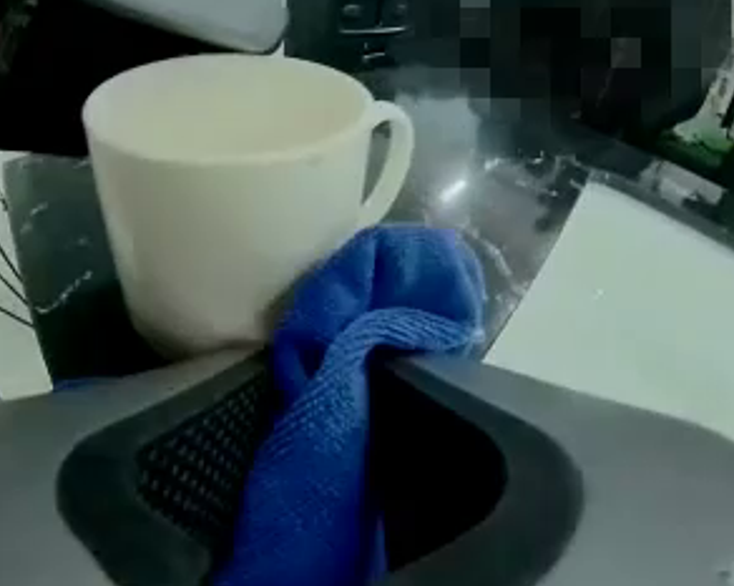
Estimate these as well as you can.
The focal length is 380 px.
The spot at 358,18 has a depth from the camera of 90.0 cm.
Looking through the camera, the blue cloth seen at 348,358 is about 9.0 cm away.
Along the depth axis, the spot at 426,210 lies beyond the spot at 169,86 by 14.7 cm.
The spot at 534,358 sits 17.9 cm from the camera.
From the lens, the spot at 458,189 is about 26.2 cm away.
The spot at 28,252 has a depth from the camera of 15.4 cm.
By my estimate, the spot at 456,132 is 33.0 cm from the camera.
